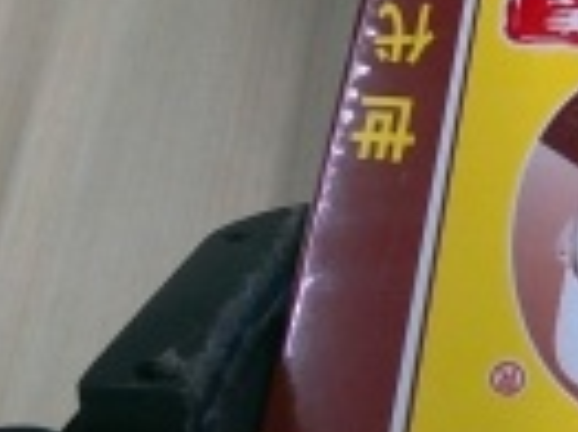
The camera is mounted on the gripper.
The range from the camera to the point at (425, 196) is 7.8 cm.
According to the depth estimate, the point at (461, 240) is 7.6 cm from the camera.
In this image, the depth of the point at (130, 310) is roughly 17.3 cm.
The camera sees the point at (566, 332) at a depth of 7.0 cm.
